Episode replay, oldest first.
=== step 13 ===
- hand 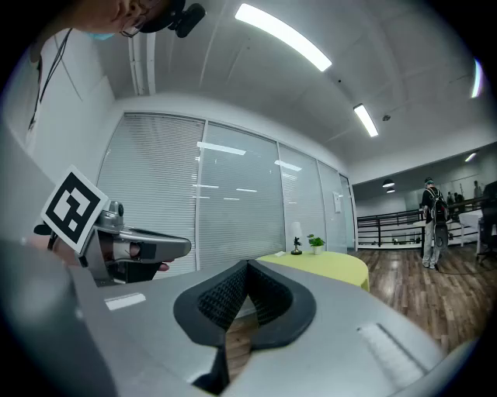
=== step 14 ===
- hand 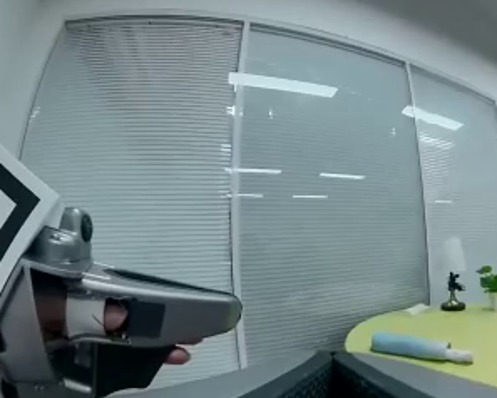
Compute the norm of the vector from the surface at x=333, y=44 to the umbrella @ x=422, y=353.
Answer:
They're about 1.69 m apart.
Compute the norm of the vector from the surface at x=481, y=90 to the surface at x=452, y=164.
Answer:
I get 0.95 m.
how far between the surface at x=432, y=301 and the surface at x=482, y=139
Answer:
They're about 1.38 m apart.
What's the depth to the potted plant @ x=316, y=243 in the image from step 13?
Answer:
The potted plant @ x=316, y=243 in the image from step 13 sits about 1.13 m away.
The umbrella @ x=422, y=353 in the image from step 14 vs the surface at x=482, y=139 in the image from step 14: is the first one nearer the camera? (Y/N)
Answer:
Y
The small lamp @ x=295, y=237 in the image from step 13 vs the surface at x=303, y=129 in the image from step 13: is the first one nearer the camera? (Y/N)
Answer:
Y
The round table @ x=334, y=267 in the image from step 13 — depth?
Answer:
Around 0.70 m.
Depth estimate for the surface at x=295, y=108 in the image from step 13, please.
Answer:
Maybe 2.14 m.
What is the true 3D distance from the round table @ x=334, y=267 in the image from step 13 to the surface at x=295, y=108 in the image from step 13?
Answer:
approx 2.99 m
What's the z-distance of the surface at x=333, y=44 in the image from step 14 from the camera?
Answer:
That's 1.41 m.
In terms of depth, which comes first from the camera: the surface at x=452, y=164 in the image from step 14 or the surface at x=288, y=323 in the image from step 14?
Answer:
The surface at x=288, y=323 in the image from step 14 is nearer.
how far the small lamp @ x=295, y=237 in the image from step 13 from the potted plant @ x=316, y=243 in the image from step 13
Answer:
It comes to 0.24 m.
